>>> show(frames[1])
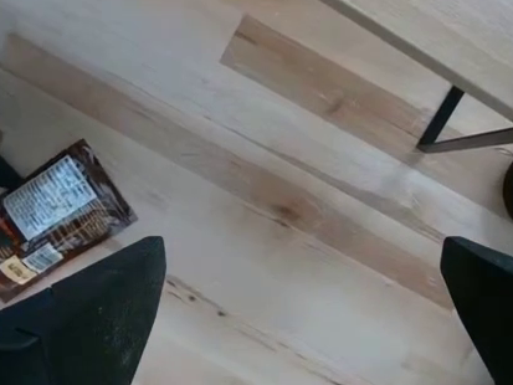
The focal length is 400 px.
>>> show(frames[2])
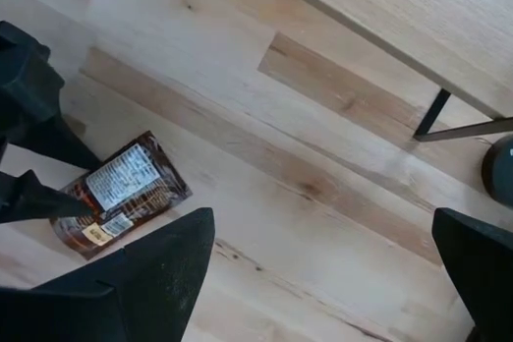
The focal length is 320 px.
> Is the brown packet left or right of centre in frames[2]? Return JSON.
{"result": "left"}
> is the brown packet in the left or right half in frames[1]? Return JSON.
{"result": "left"}
